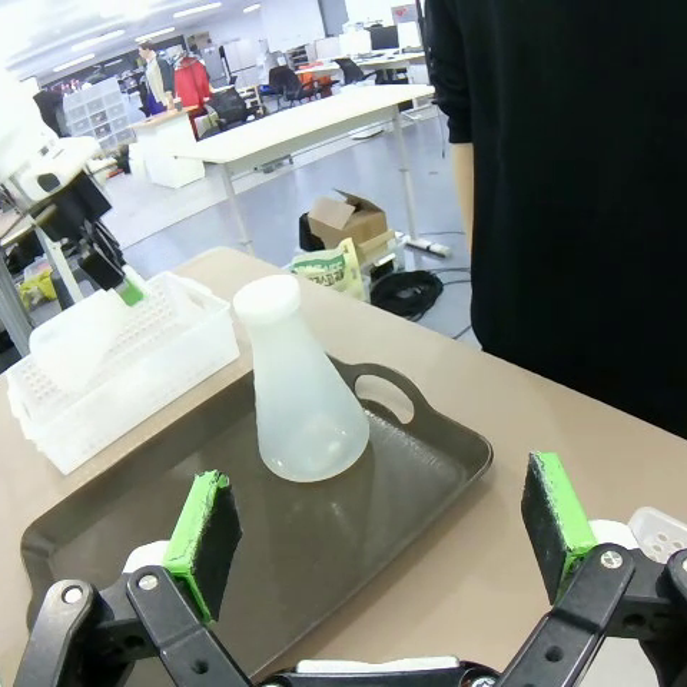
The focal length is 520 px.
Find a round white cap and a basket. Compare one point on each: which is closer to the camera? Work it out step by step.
Round white cap: at (269, 299), depth ≈ 36.5 cm
Basket: at (173, 339), depth ≈ 55.2 cm
Depths: 36.5 < 55.2
Answer: round white cap
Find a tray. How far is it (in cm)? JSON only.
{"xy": [317, 540], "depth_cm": 39.7}
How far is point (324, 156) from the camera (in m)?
4.675
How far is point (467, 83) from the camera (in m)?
0.484
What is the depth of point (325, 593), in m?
0.356
